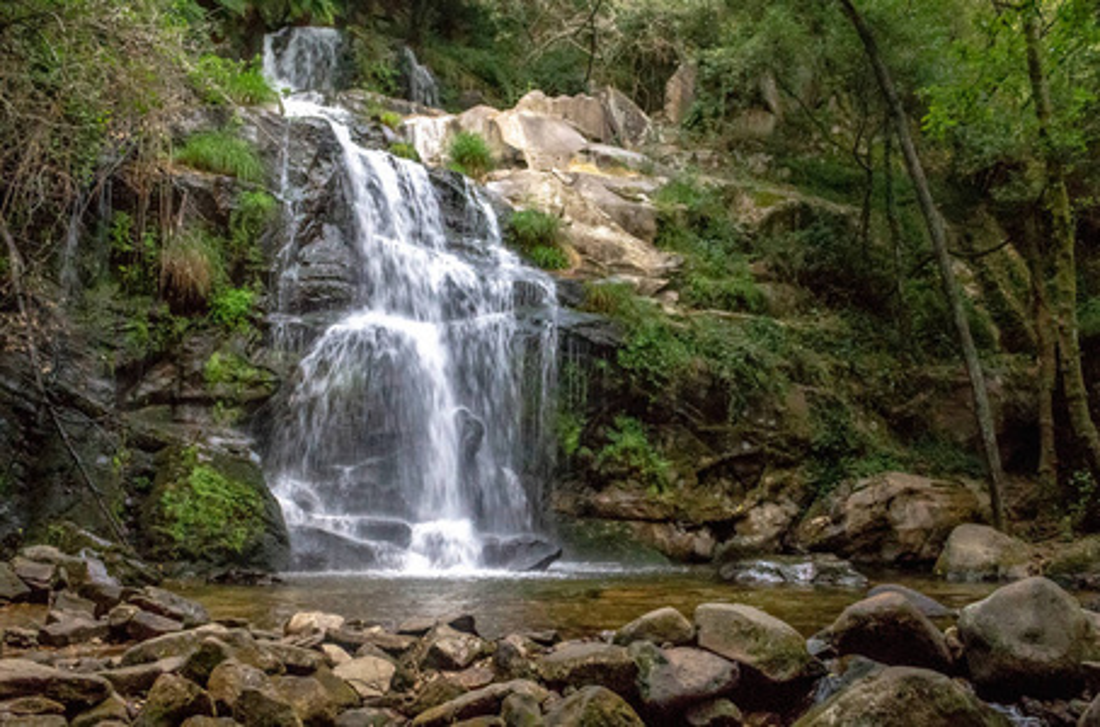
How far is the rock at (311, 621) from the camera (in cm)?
404.7
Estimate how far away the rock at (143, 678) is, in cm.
289.6
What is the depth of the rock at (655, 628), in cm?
380.1
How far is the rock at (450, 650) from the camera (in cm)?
358.1
